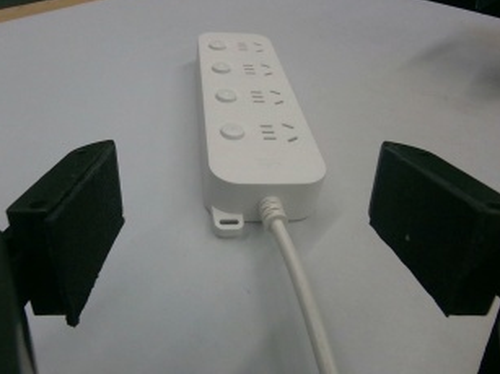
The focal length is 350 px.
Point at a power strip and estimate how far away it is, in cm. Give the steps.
Position in the image: (251, 116)
Edge pixels: (204, 135), (309, 131)
Size in the image = √((309 - 204)² + (135 - 131)²) = 105 px
Real size ≈ 6.8 cm
Depth = focal length × real size / size in the image = 350 × 6.8 / 105 = 22.7 cm
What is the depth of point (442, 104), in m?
0.327
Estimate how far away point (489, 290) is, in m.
0.076
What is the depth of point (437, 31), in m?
0.477
